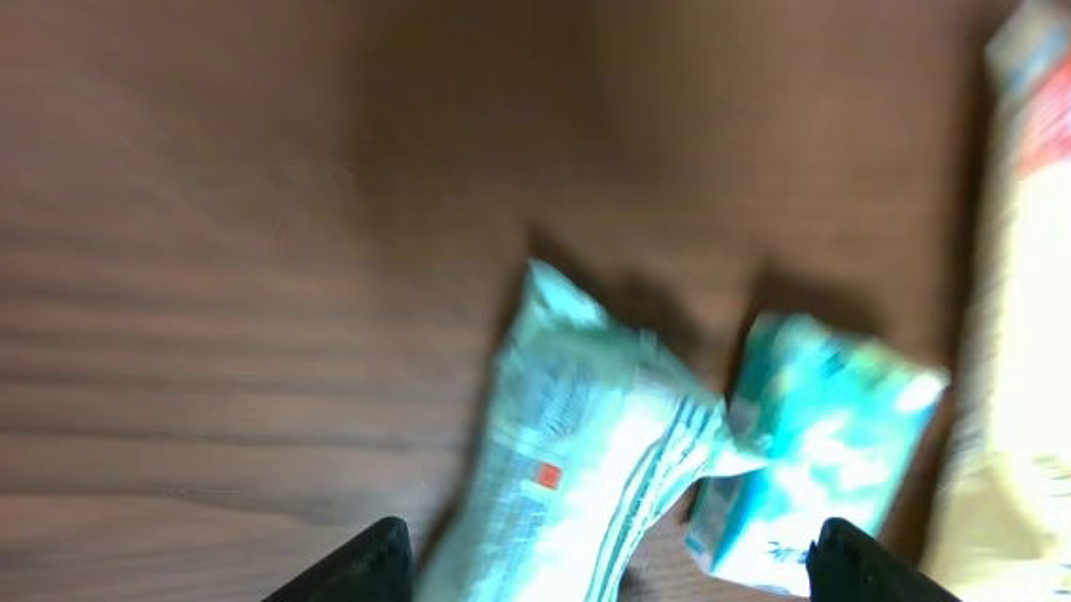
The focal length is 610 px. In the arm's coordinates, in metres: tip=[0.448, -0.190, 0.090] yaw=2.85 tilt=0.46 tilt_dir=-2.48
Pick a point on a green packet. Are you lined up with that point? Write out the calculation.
Green packet: pixel (608, 433)
Spot straight below the gripper: (540, 459)
Offset right in the picture ≈ 0.016 m
Offset up in the picture ≈ 0.007 m
Picture right, in the arm's axes = (cos(yaw), sin(yaw)) = (cos(2.85), sin(2.85)) = (-0.958, 0.287)
Picture up, in the arm's axes = (-sin(yaw), cos(yaw)) = (-0.287, -0.958)
Move = offset right · picture right + offset up · picture up = 0.016 · (-0.958, 0.287) + 0.007 · (-0.287, -0.958) = (-0.017, -0.002) m
New position = tip + move = (0.448, -0.190) + (-0.017, -0.002) = (0.431, -0.192) m
Length of the move = √((-0.017)² + (-0.002)²) = 0.017 m
Lined up (within 0.02 m)? 0.017 < 0.02, so yes
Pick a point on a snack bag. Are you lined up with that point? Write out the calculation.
Snack bag: pixel (834, 403)
Spot straight below the gripper: (540, 459)
Offset right in the picture ≈ 0.079 m
Offset up in the picture ≈ 0.012 m
Picture right, in the arm's axes = (cos(yaw), sin(yaw)) = (cos(2.85), sin(2.85)) = (-0.958, 0.287)
Picture up, in the arm's axes = (-sin(yaw), cos(yaw)) = (-0.287, -0.958)
Move = offset right · picture right + offset up · picture up = 0.079 · (-0.958, 0.287) + 0.012 · (-0.287, -0.958) = (-0.079, 0.011) m
New position = tip + move = (0.448, -0.190) + (-0.079, 0.011) = (0.369, -0.179) m
Length of the move = √((-0.079)² + 0.011²) = 0.080 m
Lined up (within 0.02 m)? 0.080 ≥ 0.02, so no
